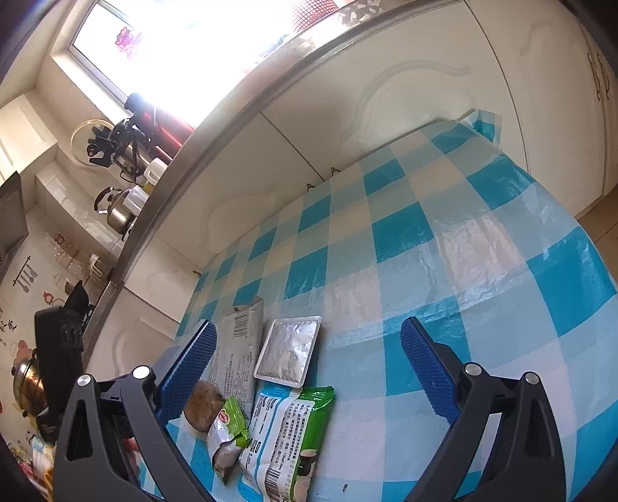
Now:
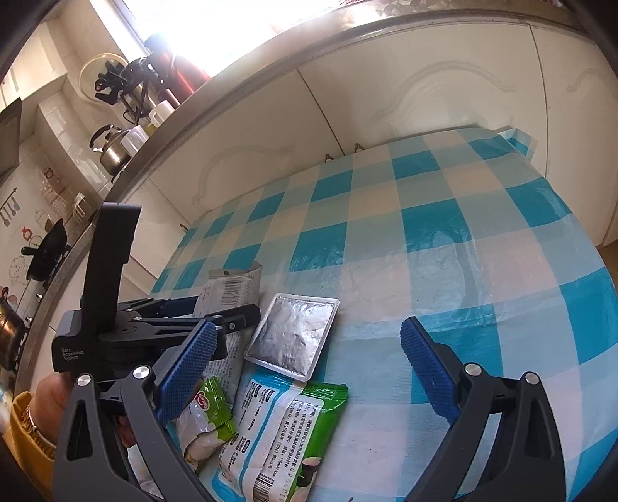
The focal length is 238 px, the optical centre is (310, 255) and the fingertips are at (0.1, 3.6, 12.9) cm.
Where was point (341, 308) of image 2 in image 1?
[325, 322]
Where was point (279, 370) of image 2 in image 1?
[279, 381]
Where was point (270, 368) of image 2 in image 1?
[273, 381]
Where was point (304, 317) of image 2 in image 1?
[295, 336]
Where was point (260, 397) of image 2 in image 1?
[267, 405]
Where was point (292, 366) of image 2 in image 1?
[289, 377]
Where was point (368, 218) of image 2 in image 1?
[344, 239]
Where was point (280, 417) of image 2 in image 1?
[281, 418]
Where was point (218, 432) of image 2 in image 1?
[236, 440]
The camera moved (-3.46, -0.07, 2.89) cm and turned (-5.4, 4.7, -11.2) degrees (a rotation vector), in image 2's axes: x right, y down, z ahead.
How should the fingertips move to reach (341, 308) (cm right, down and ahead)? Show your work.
In image 1: (325, 322)
Lens distortion: small
With the camera's turn undone = (325, 322) rotated by (5.4, -4.7, 11.2) degrees = (295, 298)
Disparity in x = 295 - 341 = -46 px
Pixels from centre = 295 - 310 = -15 px
Depth = (focal length · move right - pixels from centre · move ahead) / disparity = (238 · (-3.46) - (-15) · 2.89) / (-46) = (-823.48 - (-43.35)) / (-46) = -780.13 / (-46) = 17.0 cm
Right of the camera = (x - centre x) · depth / focal length = (341 - 310) · 17.0 / 238 = 2.2 cm
Down from the camera = (y - centre y) · depth / focal length = (308 - 255) · 17.0 / 238 = 3.8 cm
Offset = (right, down, depth) - fingertips = (2.2, 3.8, 17.0) - (0.1, 3.6, 12.9) = (2.1, 0.2, 4.1) cm
Between the fingers? no
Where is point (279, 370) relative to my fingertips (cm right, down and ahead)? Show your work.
In image 1: (279, 381)
Lens distortion: too large to triangulate
Depth by eye ≈ 14.5 cm
Right of the camera ≈ -2.1 cm
Down from the camera ≈ 7.7 cm
Offset = (right, down, depth) - fingertips = (-2.1, 7.7, 14.5) - (0.1, 3.6, 12.9) = (-2.2, 4.1, 1.6) cm
Between the fingers? no
